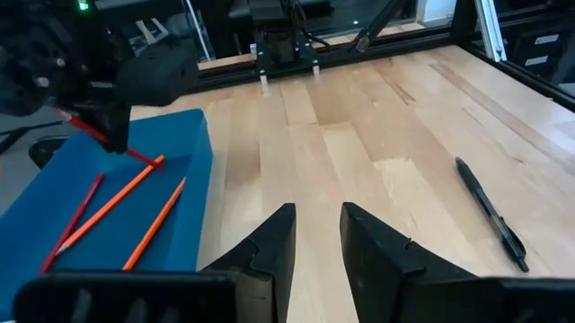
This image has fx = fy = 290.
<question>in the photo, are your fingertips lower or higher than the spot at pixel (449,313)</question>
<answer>higher</answer>
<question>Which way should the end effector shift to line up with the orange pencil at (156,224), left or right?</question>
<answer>left</answer>
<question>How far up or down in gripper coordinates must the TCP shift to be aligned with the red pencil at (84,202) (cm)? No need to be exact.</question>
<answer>down by 12 cm</answer>
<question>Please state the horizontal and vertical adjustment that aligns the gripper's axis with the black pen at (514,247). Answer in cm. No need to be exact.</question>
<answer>right by 18 cm, down by 9 cm</answer>
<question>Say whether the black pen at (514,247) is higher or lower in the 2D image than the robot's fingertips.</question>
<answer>lower</answer>
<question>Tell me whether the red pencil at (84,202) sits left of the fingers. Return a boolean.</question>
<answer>true</answer>
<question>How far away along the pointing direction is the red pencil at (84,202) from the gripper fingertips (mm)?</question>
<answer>234 mm</answer>
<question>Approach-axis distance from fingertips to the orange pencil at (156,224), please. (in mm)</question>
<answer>183 mm</answer>
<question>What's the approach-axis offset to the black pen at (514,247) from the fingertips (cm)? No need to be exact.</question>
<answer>11 cm</answer>
